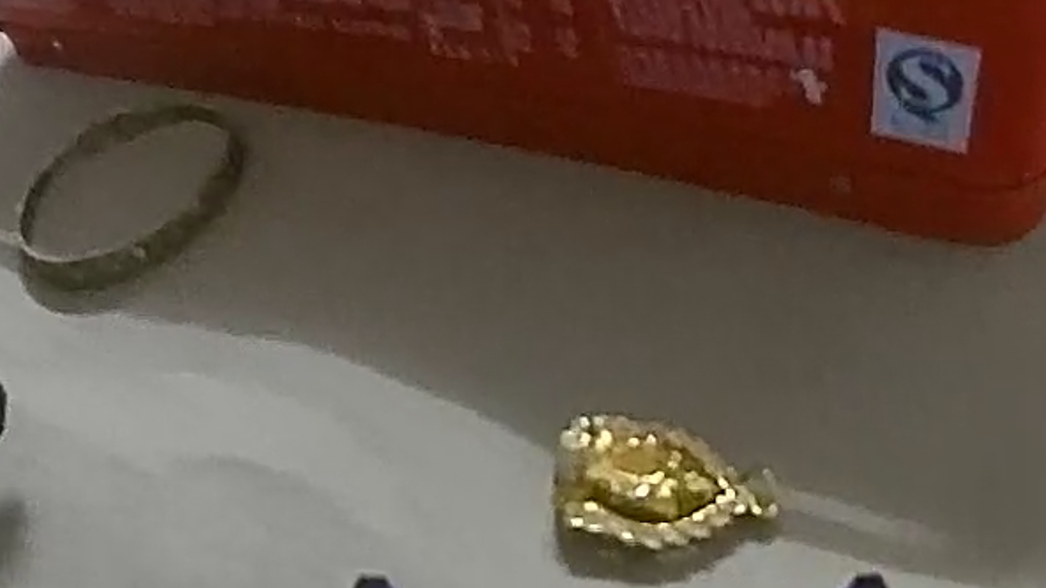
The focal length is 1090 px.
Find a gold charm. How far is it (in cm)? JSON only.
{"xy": [642, 488], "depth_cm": 14.2}
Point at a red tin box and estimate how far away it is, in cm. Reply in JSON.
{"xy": [751, 9], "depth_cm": 14.8}
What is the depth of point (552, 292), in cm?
17.1
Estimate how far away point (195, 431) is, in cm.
16.2
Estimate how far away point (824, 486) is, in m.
0.14
